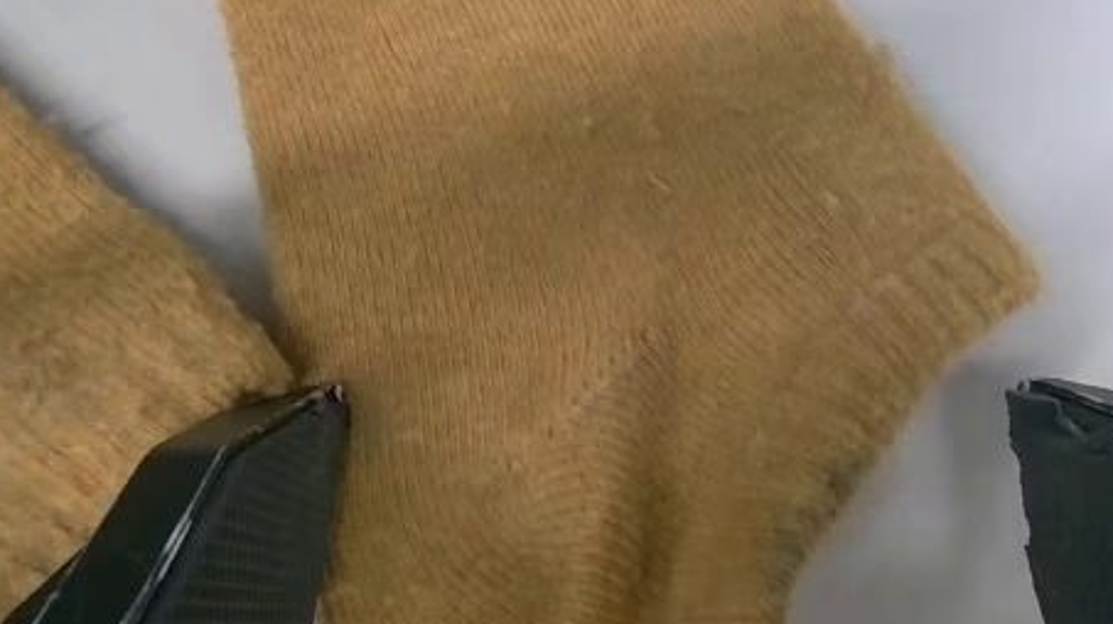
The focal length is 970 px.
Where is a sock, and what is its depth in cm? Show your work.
Position in the image: (635, 254)
Edge pixels: (281, 285), (934, 142)
Apparent span = sqrt((934 - 281)^2 + (285 - 142)^2) = 668 px
True span ≈ 7.2 cm
Distance from the camera = focal length * true span / apparent span = 970 * 7.2 / 668 = 10.5 cm
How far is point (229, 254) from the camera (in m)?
0.110
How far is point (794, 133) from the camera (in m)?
0.105
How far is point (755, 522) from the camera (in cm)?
9.6
